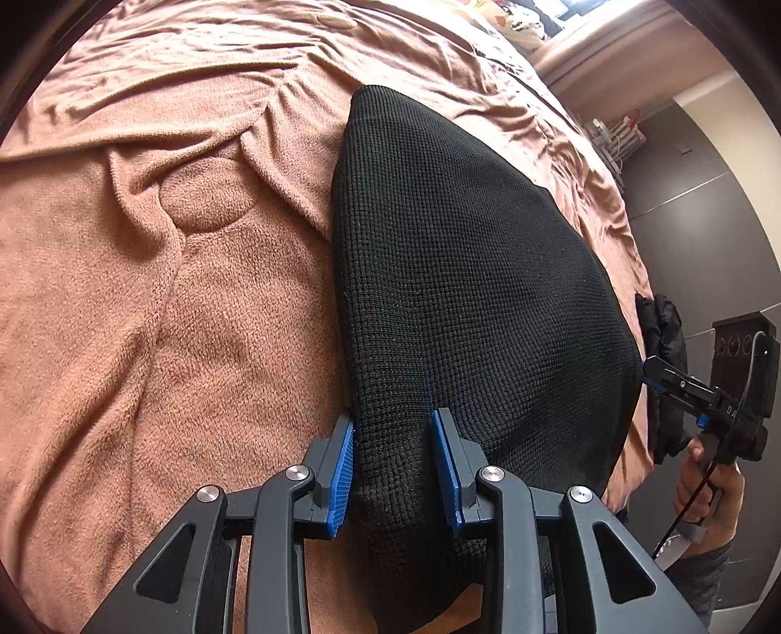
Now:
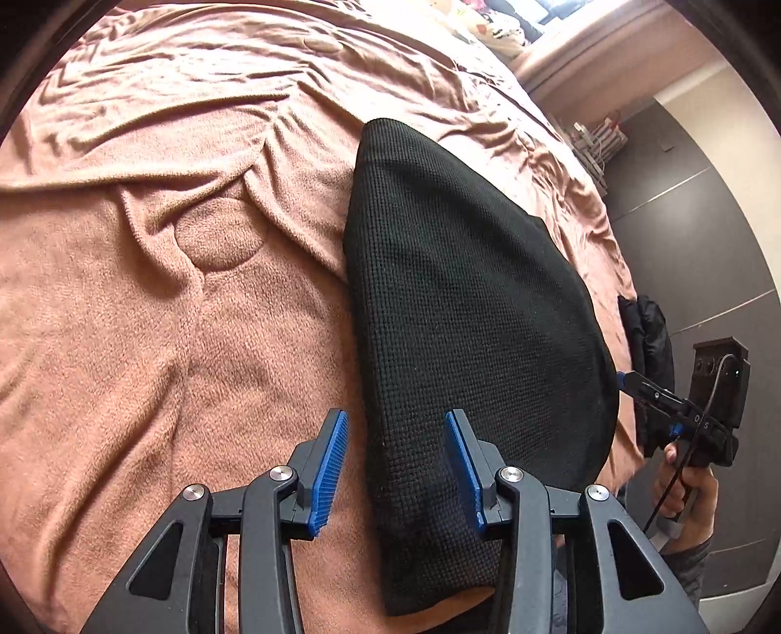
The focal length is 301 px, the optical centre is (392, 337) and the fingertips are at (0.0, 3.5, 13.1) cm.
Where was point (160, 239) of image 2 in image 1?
[142, 198]
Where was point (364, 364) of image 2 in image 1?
[346, 343]
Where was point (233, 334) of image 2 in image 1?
[210, 302]
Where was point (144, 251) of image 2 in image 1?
[123, 211]
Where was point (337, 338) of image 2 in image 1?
[330, 312]
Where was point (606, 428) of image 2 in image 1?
[619, 426]
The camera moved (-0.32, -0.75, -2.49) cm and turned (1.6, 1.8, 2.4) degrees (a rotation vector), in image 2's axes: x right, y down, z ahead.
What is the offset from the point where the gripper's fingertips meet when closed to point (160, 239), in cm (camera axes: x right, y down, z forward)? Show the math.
Same point in image 1: (142, 198)
Lens distortion: too large to triangulate
Estimated depth ≈ 11.9 cm
Right of the camera ≈ -12.4 cm
Down from the camera ≈ -5.3 cm
From the fingertips = (right, down, depth) - fingertips = (-12.4, -5.3, 11.9) - (0.0, 3.5, 13.1) = (-12.4, -8.8, -1.2) cm
If I closed now, would that point be between the fingertips? no
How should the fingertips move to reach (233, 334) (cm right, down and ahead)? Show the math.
Same point in image 1: (210, 302)
Lens distortion: too large to triangulate
Estimated depth ≈ 13.6 cm
Right of the camera ≈ -8.0 cm
Down from the camera ≈ -0.1 cm
From the fingertips = (right, down, depth) - fingertips = (-8.0, -0.1, 13.6) - (0.0, 3.5, 13.1) = (-8.0, -3.6, 0.5) cm
If I closed now, would that point be between the fingertips? no
